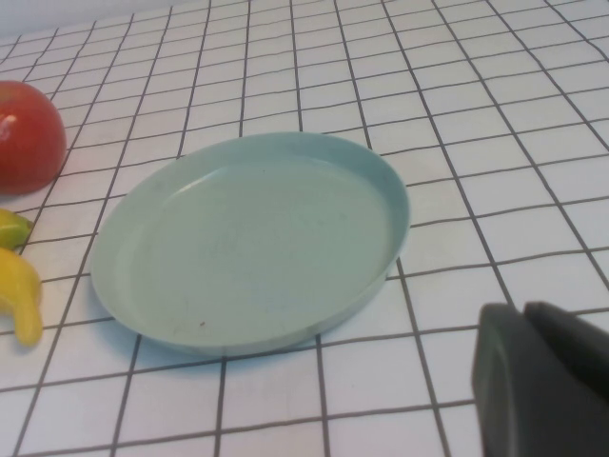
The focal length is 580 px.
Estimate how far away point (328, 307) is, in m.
0.321
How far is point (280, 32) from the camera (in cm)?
63.3
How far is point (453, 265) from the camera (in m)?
0.337
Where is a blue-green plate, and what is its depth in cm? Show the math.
Pixel: (250, 239)
Edge pixels: (92, 281), (409, 208)
Span in pixels = sqrt((409 - 92)^2 + (281 - 208)^2) = 325 px
Physical span ≈ 19.6 cm
Distance from the camera = focal length * physical span / span in pixels = 580 * 19.6 / 325 = 35.0 cm
